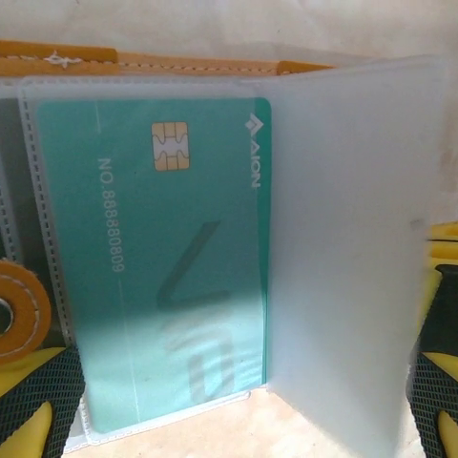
how much further does the gripper need to advance to be level with the teal credit card at pixel (163, 258)
0.5 inches
Which side would I find the teal credit card at pixel (163, 258) on relative to my fingers, left or right?
left
How much up-down offset separates the teal credit card at pixel (163, 258) from the TCP's approach line in the tool frame?
1.0 inches up
